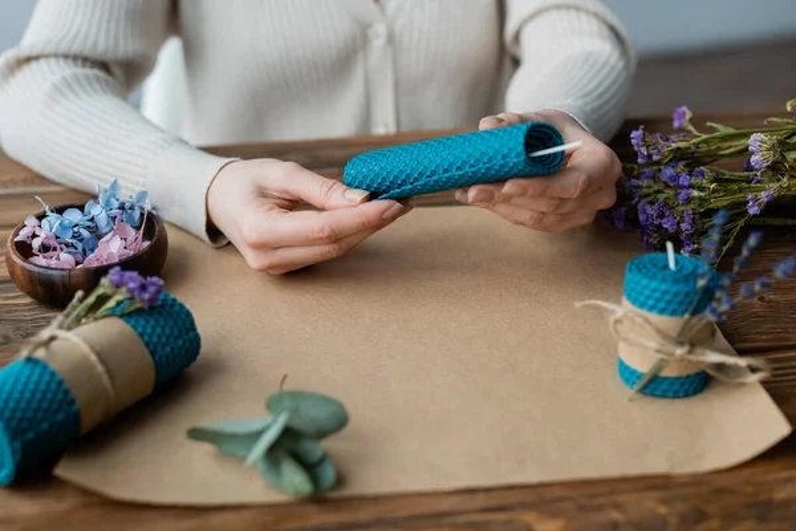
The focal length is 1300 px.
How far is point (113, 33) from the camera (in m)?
1.155
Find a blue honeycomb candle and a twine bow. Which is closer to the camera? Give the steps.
Blue honeycomb candle: at (455, 162), depth: about 87.4 cm
Twine bow: at (679, 347), depth: about 77.0 cm
Depths: 77.0 < 87.4
Closer: twine bow
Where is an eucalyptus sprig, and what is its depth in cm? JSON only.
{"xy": [283, 441], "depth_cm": 72.9}
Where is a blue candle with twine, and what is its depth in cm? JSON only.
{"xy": [665, 321], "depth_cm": 76.5}
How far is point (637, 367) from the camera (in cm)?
79.2
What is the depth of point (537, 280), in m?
0.936
